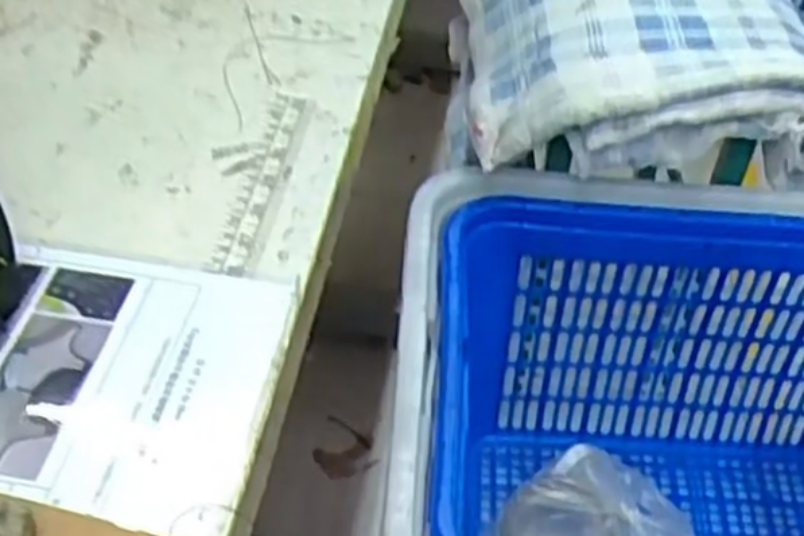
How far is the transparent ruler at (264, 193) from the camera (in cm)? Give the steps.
Edge pixels: (278, 90), (219, 272)
Real span ~ 10.8 cm
Span in the image = sqrt((278 - 219)**2 + (272 - 90)**2) = 191 px
Focal length ~ 970 px
Depth = focal length * real span / span in the image = 970 * 10.8 / 191 = 54.8 cm
